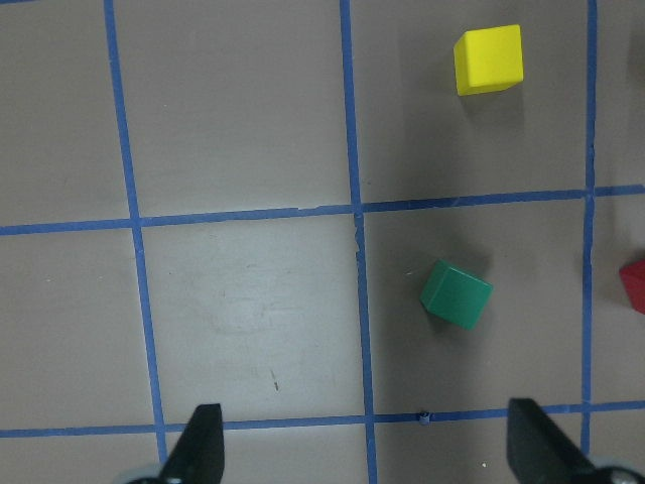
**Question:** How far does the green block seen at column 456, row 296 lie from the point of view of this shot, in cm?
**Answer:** 47.4

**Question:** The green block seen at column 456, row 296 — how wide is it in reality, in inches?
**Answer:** 2.4

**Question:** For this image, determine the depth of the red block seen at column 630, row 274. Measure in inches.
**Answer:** 19.5

